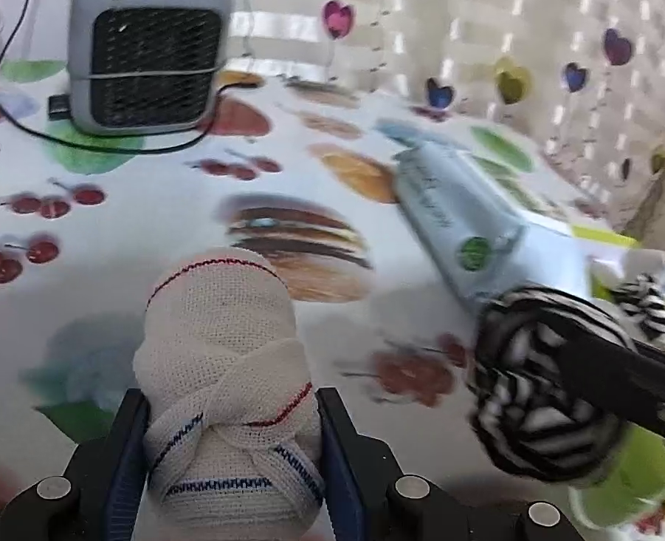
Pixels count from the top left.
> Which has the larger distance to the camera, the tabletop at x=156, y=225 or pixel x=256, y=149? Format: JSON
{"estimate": "pixel x=256, y=149"}
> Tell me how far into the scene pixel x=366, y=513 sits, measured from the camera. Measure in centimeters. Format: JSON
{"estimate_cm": 7.4}
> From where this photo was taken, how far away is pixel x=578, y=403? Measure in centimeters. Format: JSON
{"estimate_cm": 12.2}
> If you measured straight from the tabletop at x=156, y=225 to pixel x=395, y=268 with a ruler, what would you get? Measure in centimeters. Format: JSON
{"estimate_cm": 15.4}
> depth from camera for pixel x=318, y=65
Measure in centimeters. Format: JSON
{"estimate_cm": 53.3}
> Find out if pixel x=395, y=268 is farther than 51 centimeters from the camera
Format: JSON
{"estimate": false}
